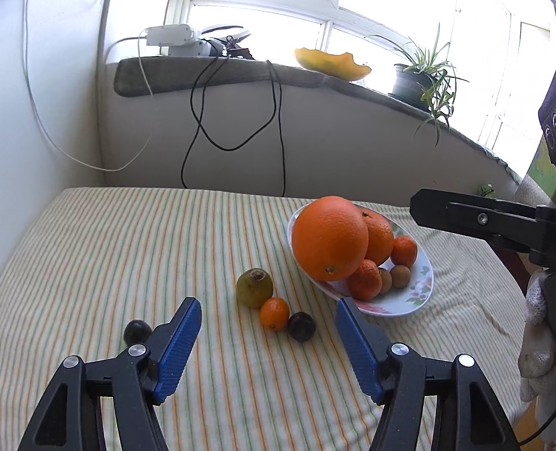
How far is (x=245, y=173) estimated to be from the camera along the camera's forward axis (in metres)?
0.535

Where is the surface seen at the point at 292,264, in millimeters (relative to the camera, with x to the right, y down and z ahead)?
(16, 42, 260)

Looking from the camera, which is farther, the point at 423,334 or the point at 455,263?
the point at 455,263

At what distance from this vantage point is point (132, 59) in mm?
331

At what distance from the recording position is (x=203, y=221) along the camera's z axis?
0.926ft

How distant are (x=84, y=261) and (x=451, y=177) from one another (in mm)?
917

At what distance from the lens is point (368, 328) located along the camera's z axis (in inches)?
3.39

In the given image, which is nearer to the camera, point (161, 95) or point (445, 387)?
point (445, 387)

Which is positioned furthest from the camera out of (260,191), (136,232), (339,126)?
(260,191)

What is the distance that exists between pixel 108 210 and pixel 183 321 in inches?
10.19

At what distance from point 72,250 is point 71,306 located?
7.6 centimetres

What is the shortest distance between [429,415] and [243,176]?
1.748 feet

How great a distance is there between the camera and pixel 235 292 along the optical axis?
8.52 inches

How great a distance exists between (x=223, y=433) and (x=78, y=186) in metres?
0.460

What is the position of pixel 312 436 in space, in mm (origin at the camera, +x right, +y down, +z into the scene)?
(26, 145, 121)

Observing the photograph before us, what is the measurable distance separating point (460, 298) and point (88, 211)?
52.1cm

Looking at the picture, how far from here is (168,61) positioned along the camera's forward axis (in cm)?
35.4

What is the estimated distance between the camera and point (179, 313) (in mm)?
96

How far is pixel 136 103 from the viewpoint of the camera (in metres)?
0.381

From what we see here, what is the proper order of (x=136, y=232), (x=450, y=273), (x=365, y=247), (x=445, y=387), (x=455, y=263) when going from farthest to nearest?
1. (x=455, y=263)
2. (x=450, y=273)
3. (x=136, y=232)
4. (x=365, y=247)
5. (x=445, y=387)

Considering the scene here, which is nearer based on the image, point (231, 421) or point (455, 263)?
point (231, 421)

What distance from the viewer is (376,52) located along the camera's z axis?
101.1 cm

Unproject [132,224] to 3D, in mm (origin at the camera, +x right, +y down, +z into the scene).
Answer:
(-173, -3, 255)
